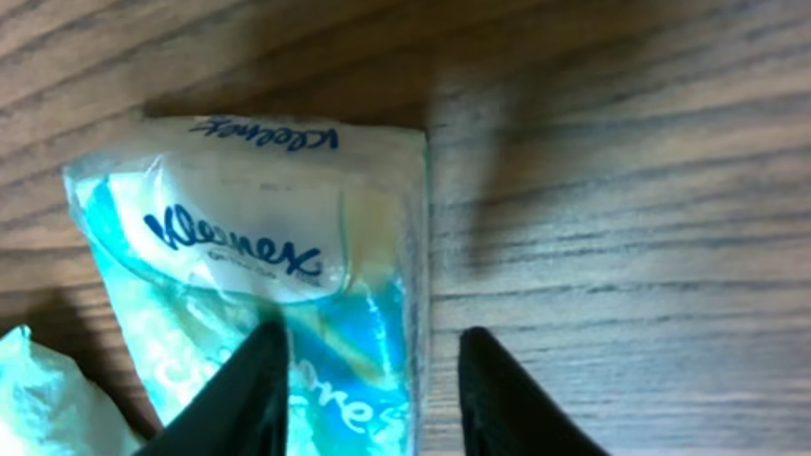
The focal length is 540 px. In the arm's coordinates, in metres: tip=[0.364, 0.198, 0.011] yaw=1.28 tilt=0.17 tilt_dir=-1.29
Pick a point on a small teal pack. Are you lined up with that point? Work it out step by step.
Small teal pack: pixel (251, 216)
Spot straight below the gripper: (387, 352)
Offset right in the image ≈ -0.021 m
Offset up in the image ≈ 0.030 m
Image right, in the arm's axes = (cos(yaw), sin(yaw)) = (cos(1.28), sin(1.28)) = (0.287, 0.958)
Image up, in the arm's axes = (-sin(yaw), cos(yaw)) = (-0.958, 0.287)
Move = offset right × image right + offset up × image up = -0.021 × (0.287, 0.958) + 0.030 × (-0.958, 0.287) = (-0.035, -0.012) m
Goal = tip + move = (0.364, 0.198) + (-0.035, -0.012) = (0.329, 0.186) m
Distance to move = √((-0.035)² + (-0.012)²) = 0.037 m
Lined up (within 0.02 m)? 0.037 ≥ 0.02, so no
